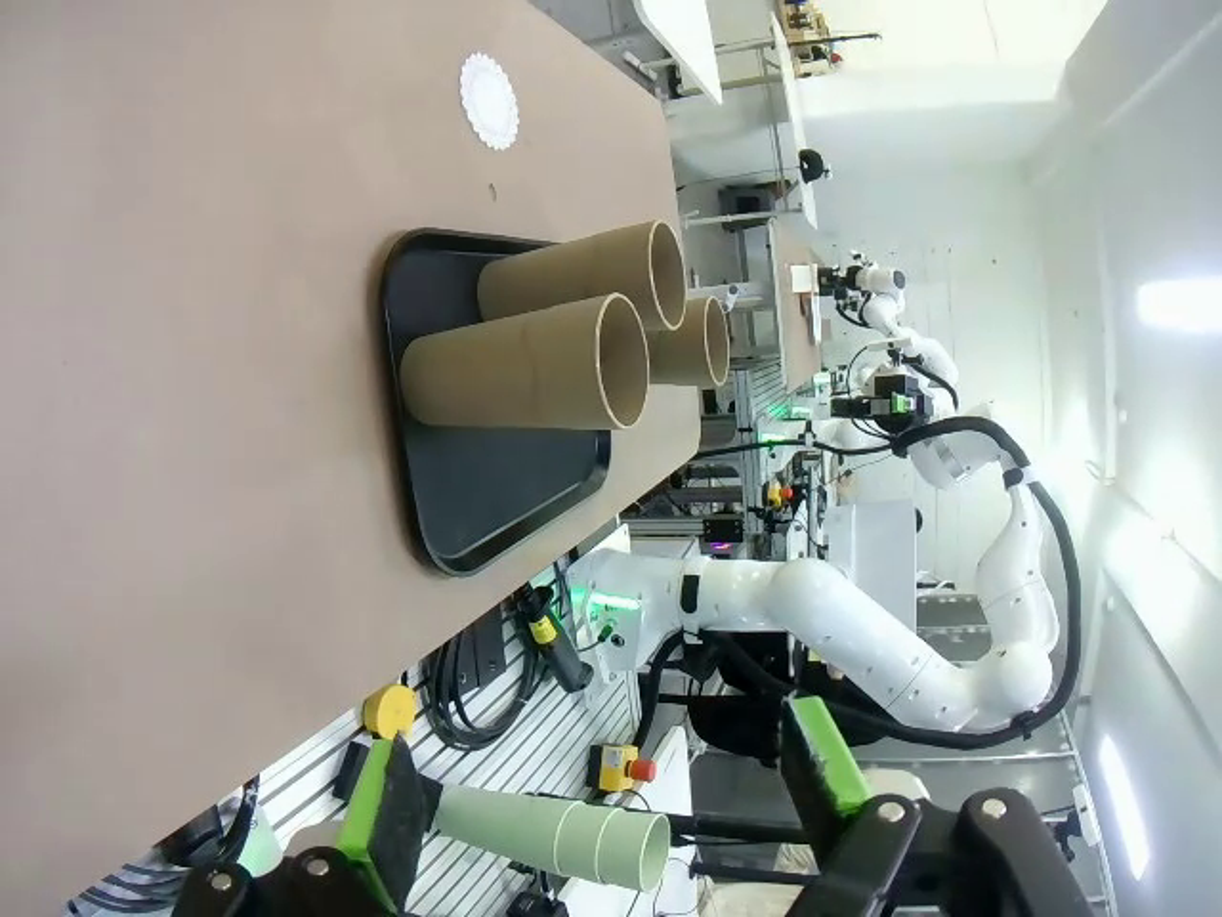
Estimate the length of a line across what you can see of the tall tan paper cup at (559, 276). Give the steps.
Actual size ≈ 16.5 cm
Opposite edges: (480, 276), (684, 276)
Size in pixels = 684 - 480 = 204 px
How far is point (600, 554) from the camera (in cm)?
105.8
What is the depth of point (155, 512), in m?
0.289
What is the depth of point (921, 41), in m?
3.897
